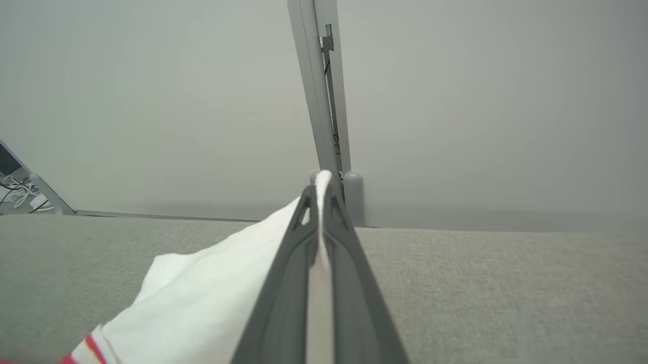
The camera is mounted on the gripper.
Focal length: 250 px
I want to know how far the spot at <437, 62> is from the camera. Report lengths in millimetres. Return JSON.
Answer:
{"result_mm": 356}
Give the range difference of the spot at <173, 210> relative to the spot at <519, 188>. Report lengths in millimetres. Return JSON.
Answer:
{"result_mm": 228}
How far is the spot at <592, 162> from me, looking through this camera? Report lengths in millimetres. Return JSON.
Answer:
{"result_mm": 388}
